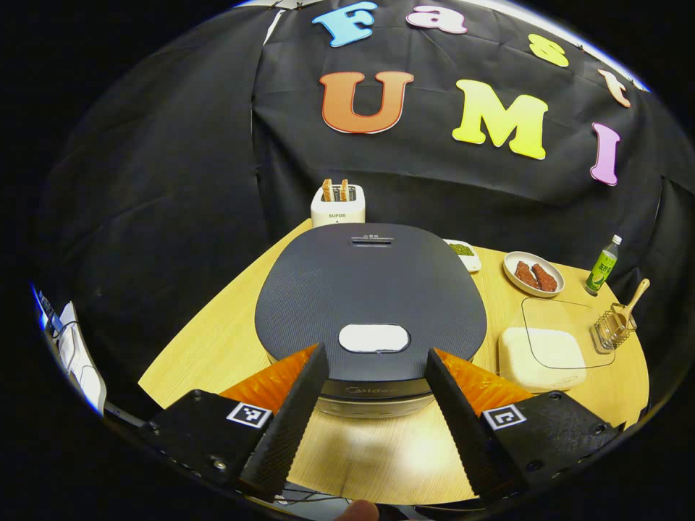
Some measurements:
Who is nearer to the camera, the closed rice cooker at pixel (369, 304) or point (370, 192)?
closed rice cooker at pixel (369, 304)
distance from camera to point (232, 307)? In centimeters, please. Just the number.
42.1
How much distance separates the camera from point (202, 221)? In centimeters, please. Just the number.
67.9
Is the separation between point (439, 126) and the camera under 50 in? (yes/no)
yes
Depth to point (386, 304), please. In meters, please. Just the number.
0.188
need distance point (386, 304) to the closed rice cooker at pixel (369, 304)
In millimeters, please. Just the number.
15
